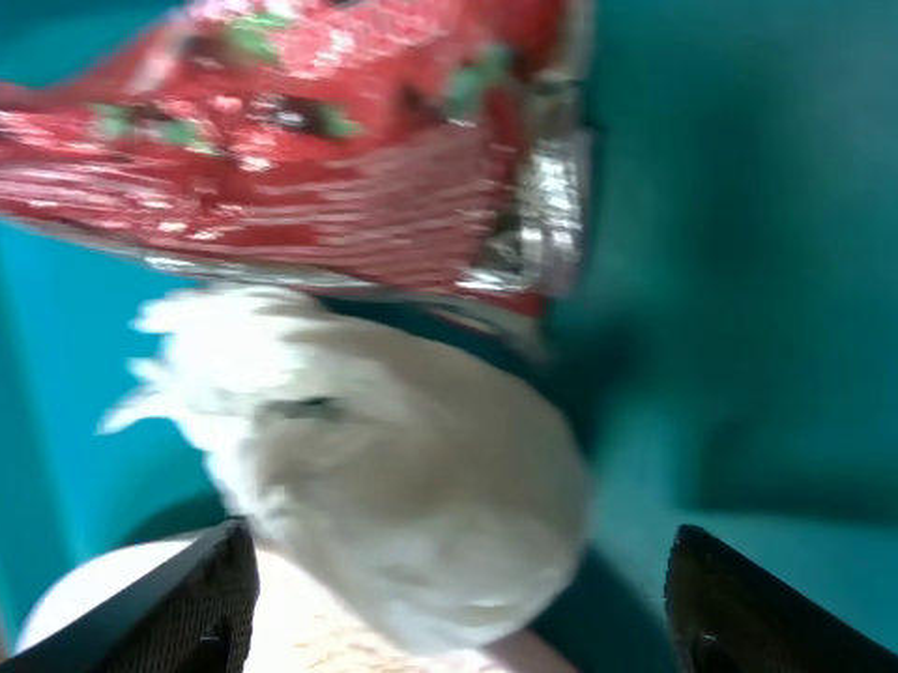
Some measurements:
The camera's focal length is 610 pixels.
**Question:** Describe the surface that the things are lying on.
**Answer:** They are lying on a plain blue-green surface.

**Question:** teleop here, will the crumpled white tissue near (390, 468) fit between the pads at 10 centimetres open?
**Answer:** Yes

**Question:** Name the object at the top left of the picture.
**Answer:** a shiny red wrapper

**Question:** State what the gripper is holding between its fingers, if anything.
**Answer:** nothing; the fingers are open

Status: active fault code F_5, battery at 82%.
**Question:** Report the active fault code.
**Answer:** F_5

